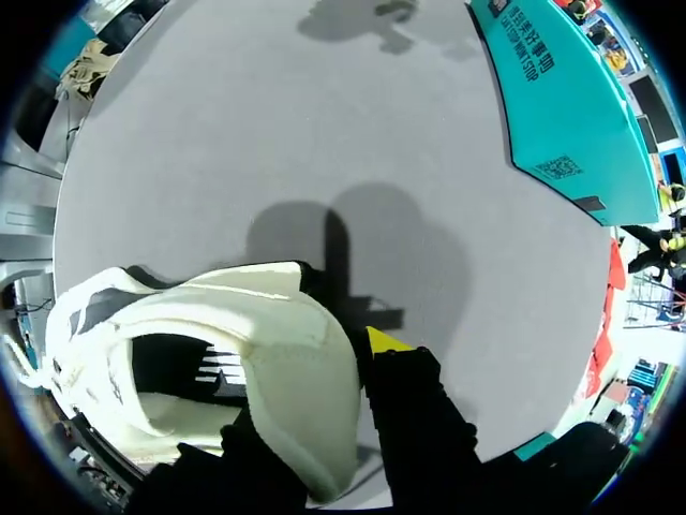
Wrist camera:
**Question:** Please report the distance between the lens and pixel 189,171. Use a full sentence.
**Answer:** In camera coordinates, pixel 189,171 has a depth of 14.6 cm.

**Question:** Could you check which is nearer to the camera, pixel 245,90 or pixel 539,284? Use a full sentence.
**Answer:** Of pixel 245,90 and pixel 539,284, nearest the camera position is pixel 245,90.

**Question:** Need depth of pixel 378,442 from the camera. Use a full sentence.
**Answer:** Pixel 378,442 is at a depth of 15.8 cm.

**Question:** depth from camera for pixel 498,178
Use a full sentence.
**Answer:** Along the camera's viewing axis, pixel 498,178 is 16.9 cm out.

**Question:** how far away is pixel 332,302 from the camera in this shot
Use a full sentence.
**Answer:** Pixel 332,302 appears at a camera distance of 15.6 cm.

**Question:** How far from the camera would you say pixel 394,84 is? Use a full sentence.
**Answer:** From the lens, pixel 394,84 is about 16.1 cm away.

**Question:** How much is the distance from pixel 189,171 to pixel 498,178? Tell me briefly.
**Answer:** Straight-line distance, pixel 189,171 to pixel 498,178: 27.1 cm.

